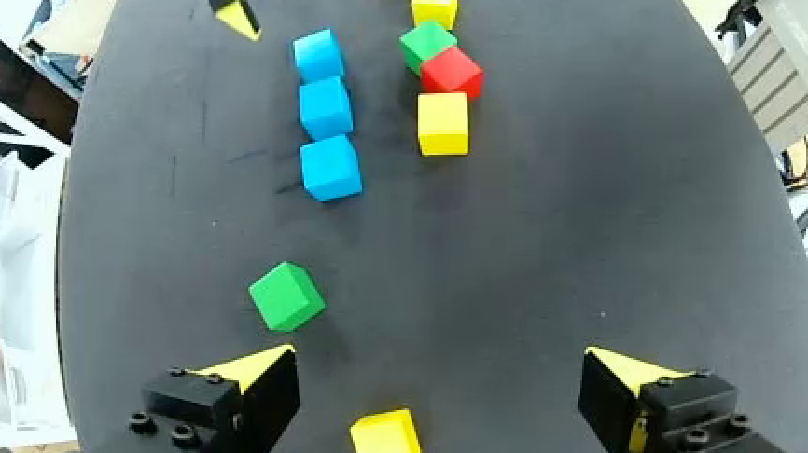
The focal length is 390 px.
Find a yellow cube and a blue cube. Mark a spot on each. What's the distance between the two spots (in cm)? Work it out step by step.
Yellow cube: at (385, 435), depth ~ 18.5 cm
Blue cube: at (331, 159), depth ~ 23.4 cm
Gap in the image plane ~ 15.6 cm
Depth gap = 23.4 - 18.5 = 4.9 cm
Total distance = sqrt(gap in the image plane**2 + depth gap**2) = sqrt(15.6**2 + 4.9**2) = 16.4 cm
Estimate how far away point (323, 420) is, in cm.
21.5
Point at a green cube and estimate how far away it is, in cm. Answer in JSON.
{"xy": [284, 295], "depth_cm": 21.1}
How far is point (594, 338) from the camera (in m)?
0.220
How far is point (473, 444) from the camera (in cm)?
20.6
